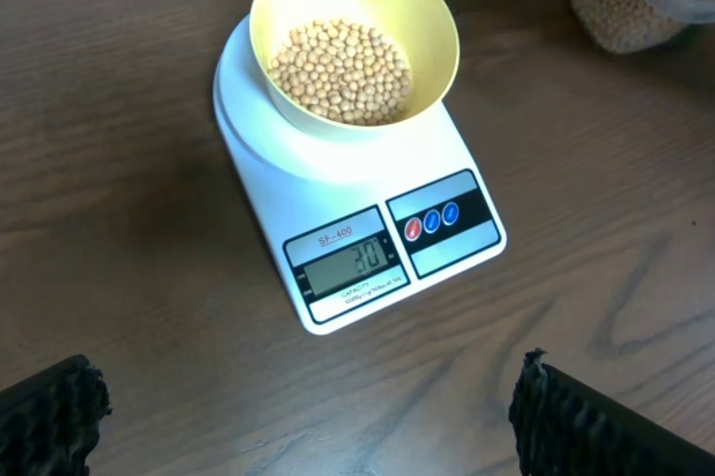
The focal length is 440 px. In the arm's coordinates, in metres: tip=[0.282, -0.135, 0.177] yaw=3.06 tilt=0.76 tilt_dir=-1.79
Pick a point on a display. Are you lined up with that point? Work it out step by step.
Display: at (360, 259)
Spot straight below the gripper: (272, 374)
Offset right in the picture ≈ 0.052 m
Offset up in the picture ≈ 0.069 m
Picture right, in the arm's axes = (cos(yaw), sin(yaw)) = (cos(3.06), sin(3.06)) = (-0.997, 0.082)
Picture up, in the arm's axes = (-sin(yaw), cos(yaw)) = (-0.082, -0.997)
Move = offset right × picture right + offset up × picture up = 0.052 × (-0.997, 0.082) + 0.069 × (-0.082, -0.997) = (-0.058, -0.065) m
New position = tip + move = (0.282, -0.135) + (-0.058, -0.065) = (0.224, -0.200) m
Distance to move = √((-0.058)² + (-0.065)²) = 0.087 m
Lined up (within 0.02 m)? 0.087 ≥ 0.02, so no
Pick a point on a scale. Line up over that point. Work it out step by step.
Scale: at (377, 212)
Spot straight below the gripper: (272, 374)
Offset right in the picture ≈ 0.062 m
Offset up in the picture ≈ 0.099 m
Picture right, in the arm's axes = (cos(yaw), sin(yaw)) = (cos(3.06), sin(3.06)) = (-0.997, 0.082)
Picture up, in the arm's axes = (-sin(yaw), cos(yaw)) = (-0.082, -0.997)
Move = offset right × picture right + offset up × picture up = 0.062 × (-0.997, 0.082) + 0.099 × (-0.082, -0.997) = (-0.070, -0.094) m
New position = tip + move = (0.282, -0.135) + (-0.070, -0.094) = (0.212, -0.229) m
Distance to move = √((-0.070)² + (-0.094)²) = 0.117 m
Lined up before moving (within 0.02 m)? 0.117 ≥ 0.02, so no
